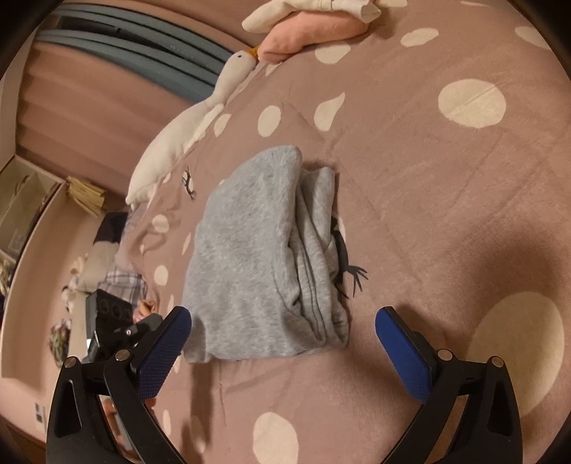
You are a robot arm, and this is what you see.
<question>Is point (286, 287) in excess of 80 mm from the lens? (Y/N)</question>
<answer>Y</answer>
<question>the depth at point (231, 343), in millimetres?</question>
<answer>Approx. 181 mm</answer>
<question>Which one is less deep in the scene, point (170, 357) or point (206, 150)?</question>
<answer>Point (170, 357)</answer>
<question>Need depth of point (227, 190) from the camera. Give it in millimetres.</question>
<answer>Approx. 252 mm</answer>
